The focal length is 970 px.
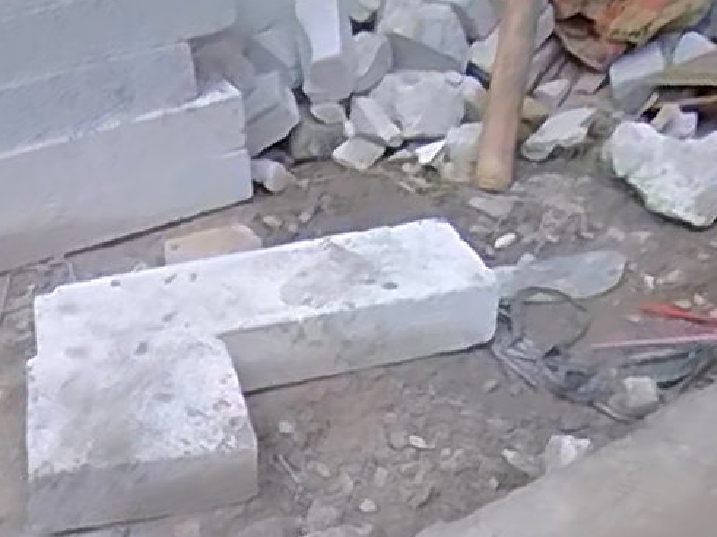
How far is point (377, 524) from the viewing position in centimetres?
104.5

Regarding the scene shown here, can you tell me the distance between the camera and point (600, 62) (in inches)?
72.89

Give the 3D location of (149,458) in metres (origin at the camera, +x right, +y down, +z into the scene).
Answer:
(-0.218, 0.199, 0.991)

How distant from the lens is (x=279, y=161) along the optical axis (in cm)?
173.4

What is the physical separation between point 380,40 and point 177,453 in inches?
40.42

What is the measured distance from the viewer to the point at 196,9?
56.27 inches

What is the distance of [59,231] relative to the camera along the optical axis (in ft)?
4.80

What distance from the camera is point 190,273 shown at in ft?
4.35

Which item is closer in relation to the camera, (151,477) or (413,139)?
(151,477)

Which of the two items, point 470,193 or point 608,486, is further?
point 470,193

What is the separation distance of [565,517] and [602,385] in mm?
334

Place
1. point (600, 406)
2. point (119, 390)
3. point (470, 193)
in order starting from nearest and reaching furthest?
point (119, 390) → point (600, 406) → point (470, 193)

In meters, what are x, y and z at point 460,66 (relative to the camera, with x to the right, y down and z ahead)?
(0.175, -0.354, 1.797)

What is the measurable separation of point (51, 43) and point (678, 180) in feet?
3.09

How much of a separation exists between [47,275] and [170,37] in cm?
41.9

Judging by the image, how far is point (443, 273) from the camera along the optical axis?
129.8cm

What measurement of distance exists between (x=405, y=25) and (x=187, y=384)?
3.168ft

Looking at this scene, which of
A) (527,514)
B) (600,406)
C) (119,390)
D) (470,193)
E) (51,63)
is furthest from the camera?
(470,193)

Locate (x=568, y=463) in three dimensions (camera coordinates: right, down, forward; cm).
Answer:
(21.3, 20.0, 101.3)

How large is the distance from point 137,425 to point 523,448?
43.4 centimetres

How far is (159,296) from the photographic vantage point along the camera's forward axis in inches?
50.02

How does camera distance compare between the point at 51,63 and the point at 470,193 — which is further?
the point at 470,193

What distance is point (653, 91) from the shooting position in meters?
1.83
